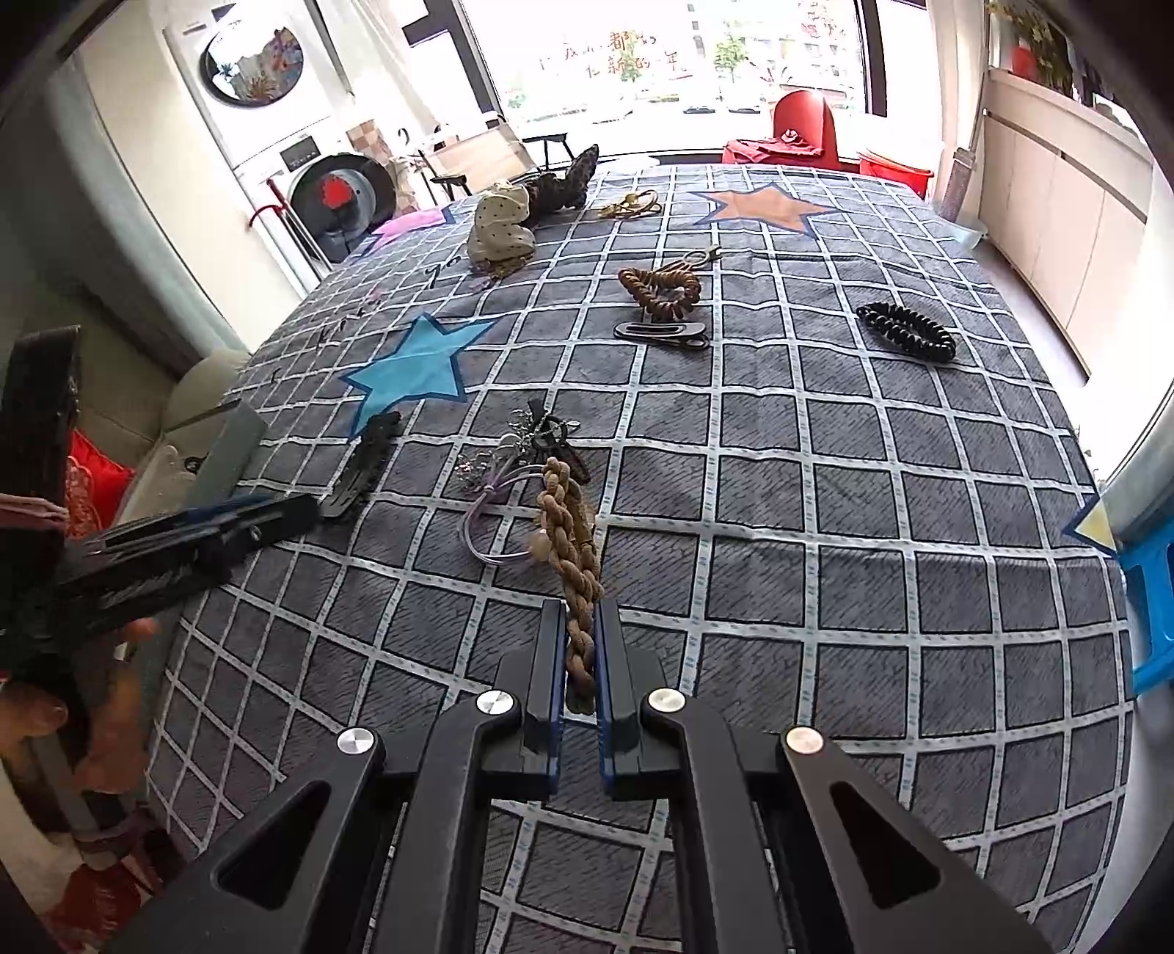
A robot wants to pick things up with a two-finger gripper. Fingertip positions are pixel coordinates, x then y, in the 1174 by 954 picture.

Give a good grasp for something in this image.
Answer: [[613, 316], [715, 283]]

